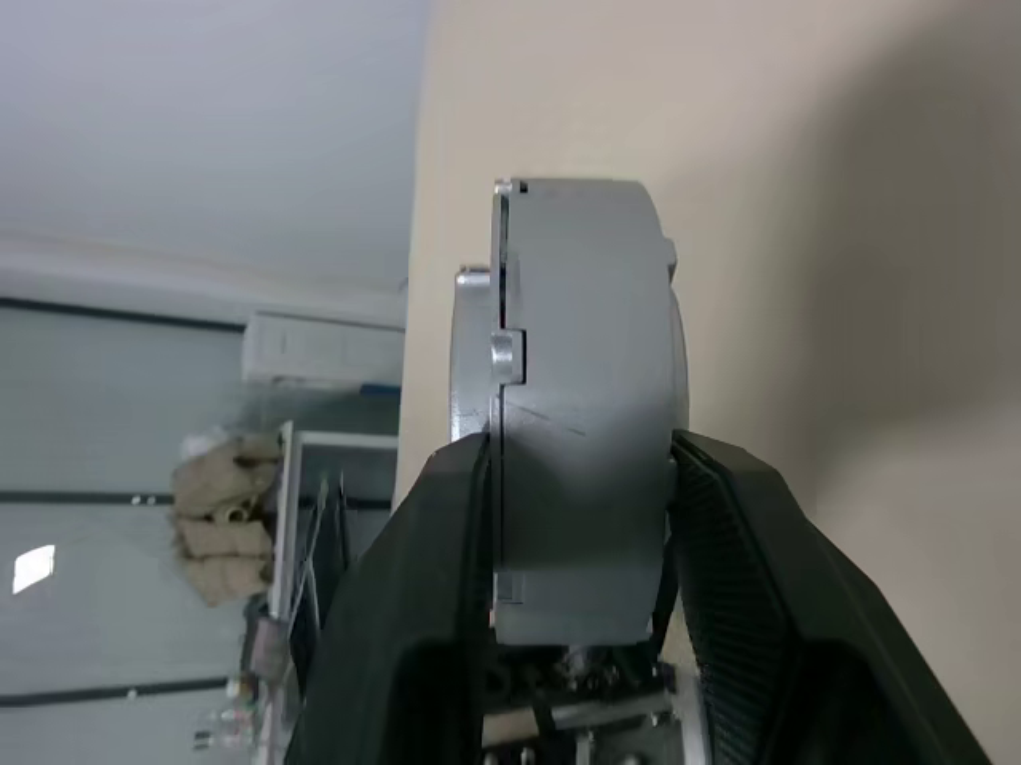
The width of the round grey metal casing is 0.035m.
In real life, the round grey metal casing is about 0.073m long.
